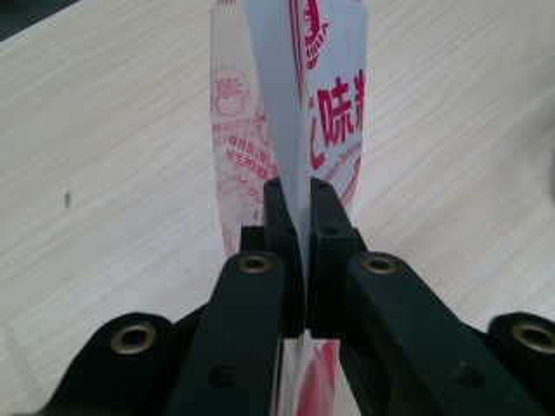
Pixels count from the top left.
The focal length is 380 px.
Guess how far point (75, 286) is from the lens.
That's 27.5 cm.
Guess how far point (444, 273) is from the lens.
That's 26.8 cm.
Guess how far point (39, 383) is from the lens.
That's 24.9 cm.
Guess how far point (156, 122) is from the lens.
That's 33.3 cm.
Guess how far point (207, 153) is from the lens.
That's 31.7 cm.
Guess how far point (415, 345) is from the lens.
That's 5.5 cm.
